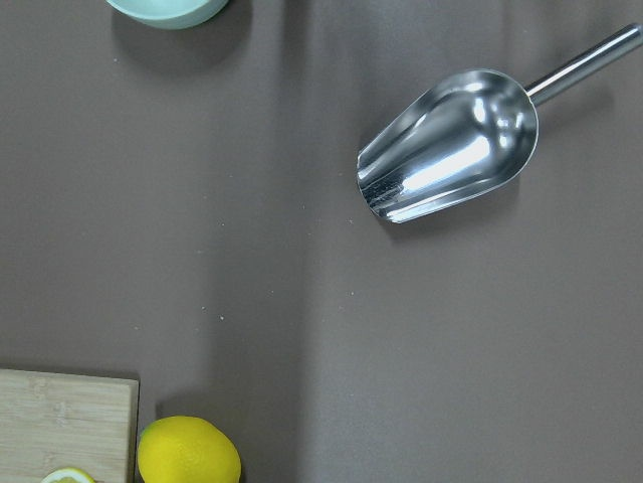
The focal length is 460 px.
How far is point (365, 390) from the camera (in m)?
0.404
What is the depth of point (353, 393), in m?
0.405
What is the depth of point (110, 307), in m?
0.428
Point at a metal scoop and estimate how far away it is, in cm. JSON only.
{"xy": [465, 138], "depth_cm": 38.4}
